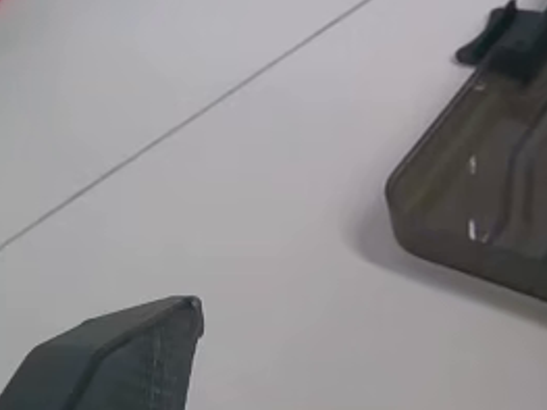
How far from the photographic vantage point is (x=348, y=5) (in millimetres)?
319

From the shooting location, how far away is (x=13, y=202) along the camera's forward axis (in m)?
0.274

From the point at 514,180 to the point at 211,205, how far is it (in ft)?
0.295

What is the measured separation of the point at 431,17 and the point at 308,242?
0.381ft

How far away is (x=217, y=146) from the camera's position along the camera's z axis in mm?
271

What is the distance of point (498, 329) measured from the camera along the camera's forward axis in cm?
19.5

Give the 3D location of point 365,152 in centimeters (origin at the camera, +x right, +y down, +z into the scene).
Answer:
(2.9, -1.6, 25.5)

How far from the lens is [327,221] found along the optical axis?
0.236 m

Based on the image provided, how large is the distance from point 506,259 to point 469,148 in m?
0.043

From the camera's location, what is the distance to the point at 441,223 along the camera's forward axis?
0.212 m

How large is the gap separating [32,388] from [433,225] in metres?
0.150

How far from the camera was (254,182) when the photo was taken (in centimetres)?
25.5

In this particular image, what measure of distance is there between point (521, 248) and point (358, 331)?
1.81 inches

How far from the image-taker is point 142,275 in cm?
23.5

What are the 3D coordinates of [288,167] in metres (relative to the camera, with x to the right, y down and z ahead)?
(0.005, -0.011, 0.257)

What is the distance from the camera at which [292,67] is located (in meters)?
0.296

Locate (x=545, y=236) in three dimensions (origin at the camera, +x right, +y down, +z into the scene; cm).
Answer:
(7.0, 0.8, 20.3)

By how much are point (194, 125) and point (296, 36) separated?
5.7 cm
